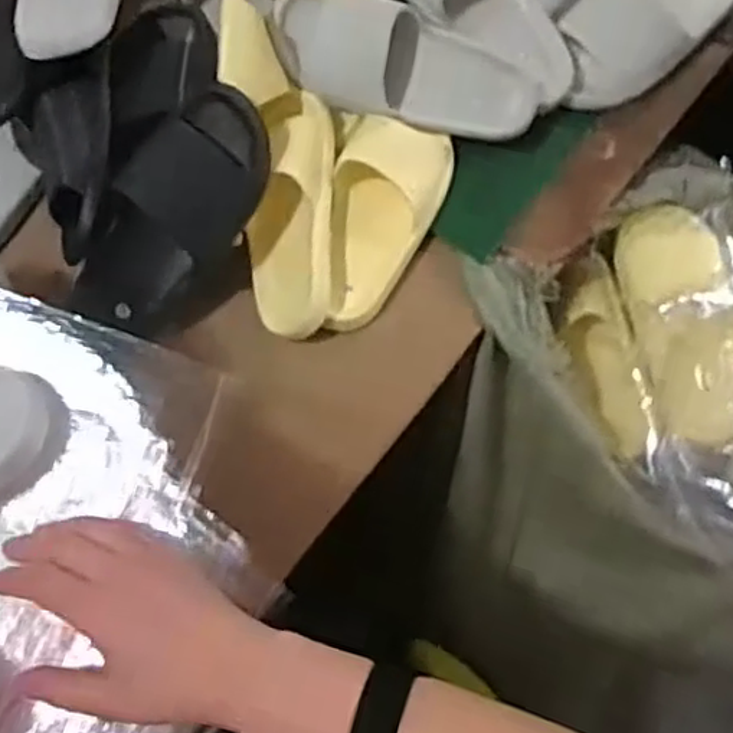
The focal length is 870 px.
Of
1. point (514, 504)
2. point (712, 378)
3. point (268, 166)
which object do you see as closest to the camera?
point (268, 166)

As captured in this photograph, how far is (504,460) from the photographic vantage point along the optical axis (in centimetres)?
100.3

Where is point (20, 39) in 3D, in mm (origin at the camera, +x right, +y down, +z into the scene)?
(-306, -290, 730)

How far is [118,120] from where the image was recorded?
77.3cm

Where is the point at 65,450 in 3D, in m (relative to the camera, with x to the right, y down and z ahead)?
(-0.185, 0.050, 0.529)

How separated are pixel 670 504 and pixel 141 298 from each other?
0.560 meters

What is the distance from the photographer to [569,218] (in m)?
0.875

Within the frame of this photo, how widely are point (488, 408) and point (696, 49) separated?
446 millimetres

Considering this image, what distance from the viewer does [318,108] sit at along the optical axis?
0.849 m

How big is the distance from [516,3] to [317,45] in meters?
0.210

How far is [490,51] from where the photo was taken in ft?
2.788

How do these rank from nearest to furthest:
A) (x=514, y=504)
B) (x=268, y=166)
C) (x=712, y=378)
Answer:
(x=268, y=166)
(x=712, y=378)
(x=514, y=504)

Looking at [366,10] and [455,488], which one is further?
[455,488]

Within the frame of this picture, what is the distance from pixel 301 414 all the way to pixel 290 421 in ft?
0.043

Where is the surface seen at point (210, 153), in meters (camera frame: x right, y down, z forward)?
(-0.139, -0.191, 0.752)

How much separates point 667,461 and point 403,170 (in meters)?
0.395

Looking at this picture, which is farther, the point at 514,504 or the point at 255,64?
the point at 514,504

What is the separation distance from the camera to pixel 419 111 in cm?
84.3

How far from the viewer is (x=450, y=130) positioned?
2.785ft

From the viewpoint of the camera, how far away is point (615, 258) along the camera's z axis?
3.173ft

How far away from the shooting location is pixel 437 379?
0.847m

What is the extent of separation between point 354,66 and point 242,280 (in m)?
0.232

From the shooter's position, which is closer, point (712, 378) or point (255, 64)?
point (255, 64)
